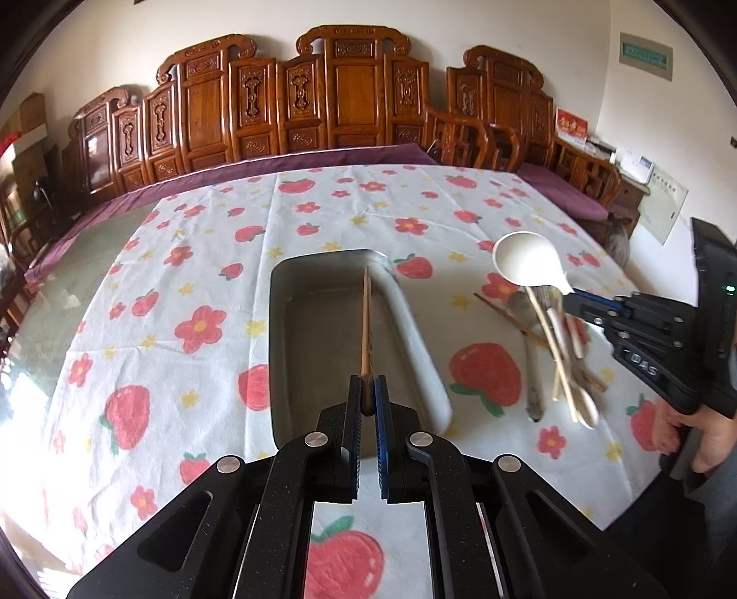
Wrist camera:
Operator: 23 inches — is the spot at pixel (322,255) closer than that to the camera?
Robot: Yes.
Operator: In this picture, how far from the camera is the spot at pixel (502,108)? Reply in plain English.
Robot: The estimated depth of the spot at pixel (502,108) from the camera is 42.5 inches.
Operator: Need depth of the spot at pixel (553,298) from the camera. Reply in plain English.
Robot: Relative to the camera, the spot at pixel (553,298) sits at a depth of 13.1 inches.
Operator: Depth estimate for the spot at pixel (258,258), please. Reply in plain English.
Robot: Seen from the camera, the spot at pixel (258,258) lies at a depth of 14.8 inches.
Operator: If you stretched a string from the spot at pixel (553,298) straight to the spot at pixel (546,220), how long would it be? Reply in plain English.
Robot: Straight-line distance, the spot at pixel (553,298) to the spot at pixel (546,220): 11.3 inches.
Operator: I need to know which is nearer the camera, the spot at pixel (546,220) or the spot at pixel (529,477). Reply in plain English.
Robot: From the camera's viewpoint, the closer of the spot at pixel (546,220) and the spot at pixel (529,477) is the spot at pixel (529,477).
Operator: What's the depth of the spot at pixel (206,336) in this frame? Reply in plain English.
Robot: The estimated depth of the spot at pixel (206,336) from the camera is 11.1 inches.
